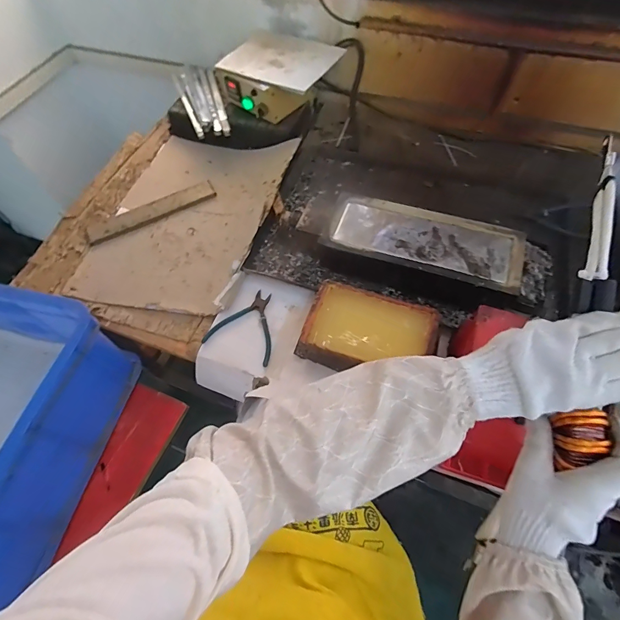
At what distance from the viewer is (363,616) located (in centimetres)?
40.5

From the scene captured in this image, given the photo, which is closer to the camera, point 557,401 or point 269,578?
point 557,401

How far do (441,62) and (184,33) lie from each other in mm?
685

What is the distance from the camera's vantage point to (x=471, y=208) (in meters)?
0.767

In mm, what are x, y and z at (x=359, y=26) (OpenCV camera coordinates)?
(117, -666, 847)

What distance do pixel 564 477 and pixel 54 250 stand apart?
95.5 cm

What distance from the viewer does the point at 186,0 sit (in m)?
0.935

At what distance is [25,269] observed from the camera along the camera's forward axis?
769 millimetres

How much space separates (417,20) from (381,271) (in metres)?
0.603

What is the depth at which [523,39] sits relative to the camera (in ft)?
2.528

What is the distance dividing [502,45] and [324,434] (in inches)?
36.63

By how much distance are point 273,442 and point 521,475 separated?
0.245 meters

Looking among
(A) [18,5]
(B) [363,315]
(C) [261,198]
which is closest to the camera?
(B) [363,315]

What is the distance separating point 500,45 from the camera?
792mm

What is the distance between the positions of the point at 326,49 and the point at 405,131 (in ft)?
0.908

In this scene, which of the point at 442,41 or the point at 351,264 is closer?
the point at 351,264

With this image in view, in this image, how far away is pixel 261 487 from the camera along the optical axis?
285 millimetres

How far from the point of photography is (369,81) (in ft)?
3.089

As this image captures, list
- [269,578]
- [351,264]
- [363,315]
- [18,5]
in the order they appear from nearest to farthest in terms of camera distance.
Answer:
[269,578]
[363,315]
[351,264]
[18,5]

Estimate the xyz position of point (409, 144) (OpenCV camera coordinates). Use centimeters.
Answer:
(25.0, -41.6, 90.9)

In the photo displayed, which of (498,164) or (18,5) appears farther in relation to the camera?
(18,5)

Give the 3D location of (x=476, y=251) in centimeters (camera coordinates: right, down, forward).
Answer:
(28.9, -10.2, 62.9)

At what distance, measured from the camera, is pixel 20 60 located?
1.046 metres
